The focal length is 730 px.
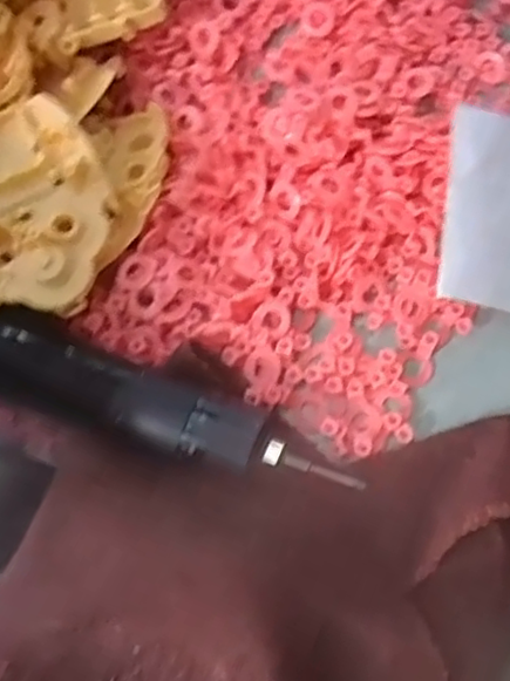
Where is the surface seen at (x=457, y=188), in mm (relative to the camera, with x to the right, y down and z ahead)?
(95, -72, 330)

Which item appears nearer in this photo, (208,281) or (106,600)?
(106,600)

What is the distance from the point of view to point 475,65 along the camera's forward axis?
0.37 meters

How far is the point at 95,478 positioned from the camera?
0.998ft

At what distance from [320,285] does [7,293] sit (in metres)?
0.14

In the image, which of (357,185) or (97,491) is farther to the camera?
(357,185)

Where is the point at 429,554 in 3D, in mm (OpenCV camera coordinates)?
(70, 84, 290)

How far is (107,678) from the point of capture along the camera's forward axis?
27.9 cm

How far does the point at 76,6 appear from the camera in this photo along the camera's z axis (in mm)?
394

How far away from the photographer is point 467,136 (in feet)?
1.09

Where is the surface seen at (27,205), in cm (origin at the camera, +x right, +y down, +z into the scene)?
(-9.7, -6.0, 34.0)

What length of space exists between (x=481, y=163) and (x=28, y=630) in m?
0.27

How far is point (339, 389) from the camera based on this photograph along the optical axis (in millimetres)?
338

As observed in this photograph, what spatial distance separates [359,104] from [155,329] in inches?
5.87

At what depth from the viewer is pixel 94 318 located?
354mm

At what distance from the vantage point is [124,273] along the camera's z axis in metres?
0.36

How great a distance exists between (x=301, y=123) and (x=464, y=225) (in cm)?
9.2

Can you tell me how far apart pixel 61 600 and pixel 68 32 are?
0.862ft

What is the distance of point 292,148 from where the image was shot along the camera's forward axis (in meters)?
0.35

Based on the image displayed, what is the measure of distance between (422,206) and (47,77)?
0.20 metres
